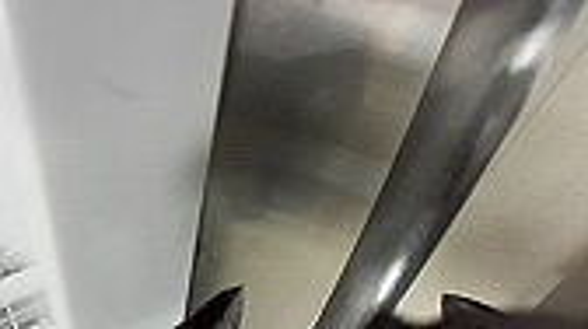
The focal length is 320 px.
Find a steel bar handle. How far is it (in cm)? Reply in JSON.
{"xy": [439, 159], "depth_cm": 13.9}
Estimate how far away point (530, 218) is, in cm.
73.3
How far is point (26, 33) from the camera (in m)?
0.066
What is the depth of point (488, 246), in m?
0.808
